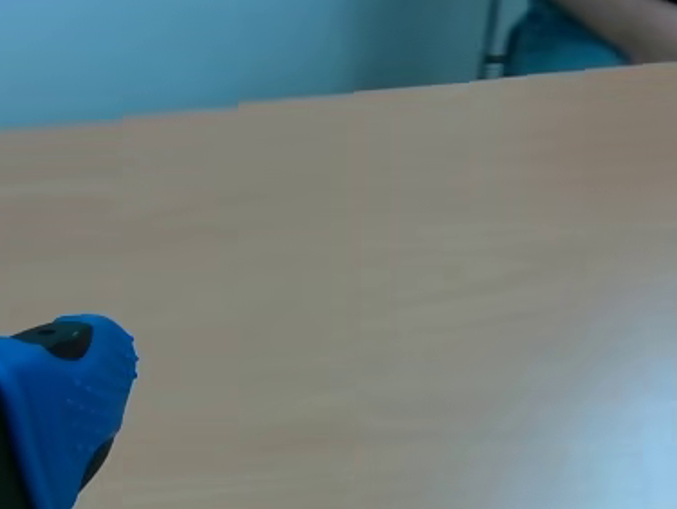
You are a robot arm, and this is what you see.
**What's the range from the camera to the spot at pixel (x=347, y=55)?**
930mm

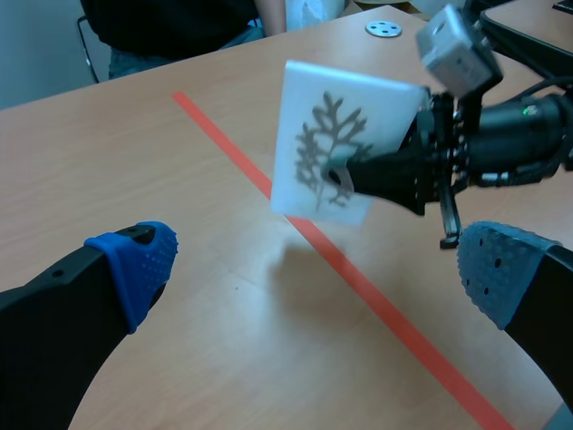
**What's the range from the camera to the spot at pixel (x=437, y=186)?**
250mm

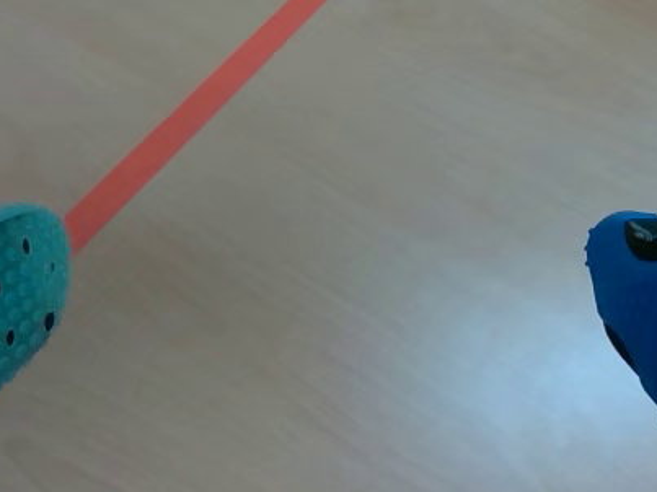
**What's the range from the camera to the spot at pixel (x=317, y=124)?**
362mm

